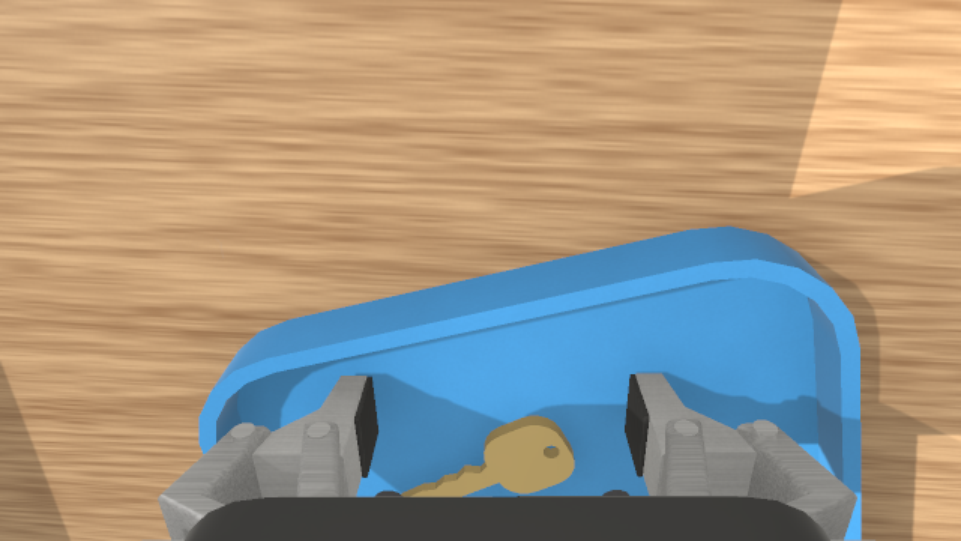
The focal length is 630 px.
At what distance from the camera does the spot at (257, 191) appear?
13.2 centimeters
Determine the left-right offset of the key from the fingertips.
0.3 centimeters right
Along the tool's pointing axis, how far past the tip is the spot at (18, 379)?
0.8 centimeters
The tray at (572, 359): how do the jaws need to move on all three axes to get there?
1.6 centimeters right, then 1.1 centimeters up, then 0.2 centimeters forward
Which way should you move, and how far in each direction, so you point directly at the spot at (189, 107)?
6.2 centimeters left, then 6.7 centimeters up
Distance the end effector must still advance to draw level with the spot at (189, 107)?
0.6 centimeters
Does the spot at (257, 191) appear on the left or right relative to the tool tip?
Left
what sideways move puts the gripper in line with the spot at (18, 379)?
12.1 centimeters left
